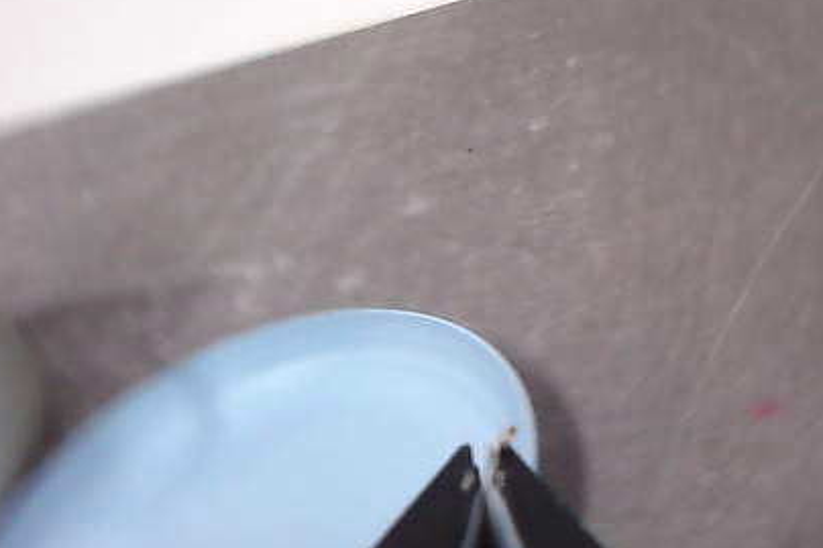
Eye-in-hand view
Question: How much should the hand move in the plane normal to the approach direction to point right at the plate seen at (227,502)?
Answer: 9.3cm left / 11.8cm down

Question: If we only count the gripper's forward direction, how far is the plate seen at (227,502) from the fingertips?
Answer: about 16.7cm

